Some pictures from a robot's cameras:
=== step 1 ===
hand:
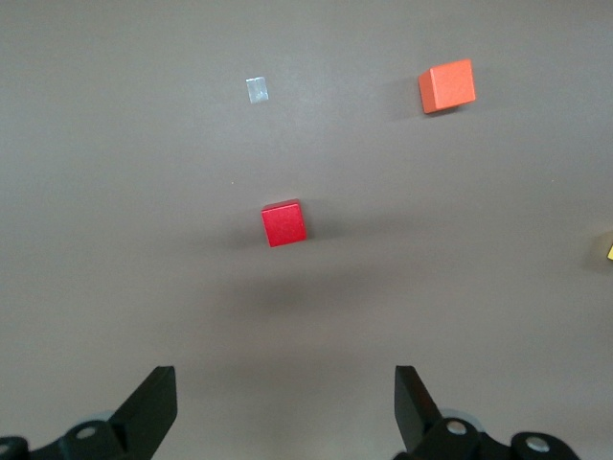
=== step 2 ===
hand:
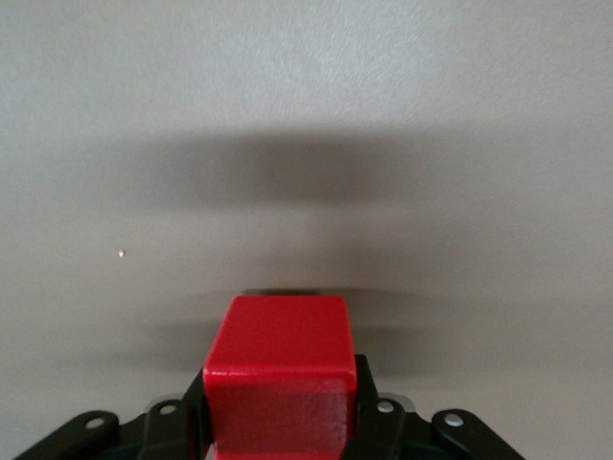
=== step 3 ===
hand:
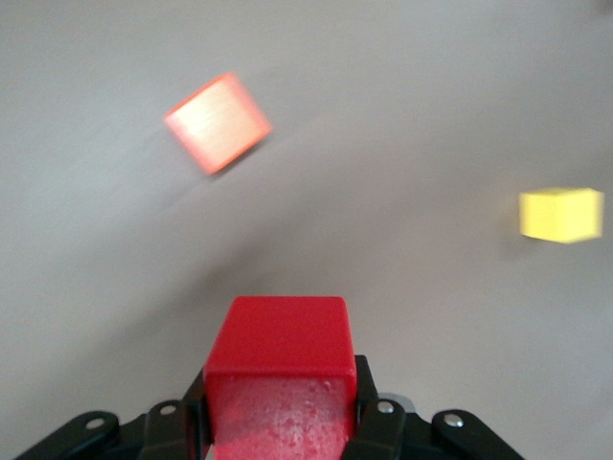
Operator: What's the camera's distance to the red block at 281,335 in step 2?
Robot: ~13.7 cm
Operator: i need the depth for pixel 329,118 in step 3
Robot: ~33.7 cm
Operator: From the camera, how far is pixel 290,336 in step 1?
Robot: ~56.1 cm
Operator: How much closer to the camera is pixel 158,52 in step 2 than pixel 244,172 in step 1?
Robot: 36.7 cm
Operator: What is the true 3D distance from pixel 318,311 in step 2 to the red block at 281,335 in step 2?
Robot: ~2.1 cm
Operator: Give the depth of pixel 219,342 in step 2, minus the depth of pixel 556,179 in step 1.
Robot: -38.8 cm
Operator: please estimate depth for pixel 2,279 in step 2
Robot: ~17.3 cm
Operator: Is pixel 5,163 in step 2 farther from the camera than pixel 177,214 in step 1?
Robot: No
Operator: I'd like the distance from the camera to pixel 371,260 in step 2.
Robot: ~16.6 cm
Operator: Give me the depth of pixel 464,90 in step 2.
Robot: ~14.3 cm
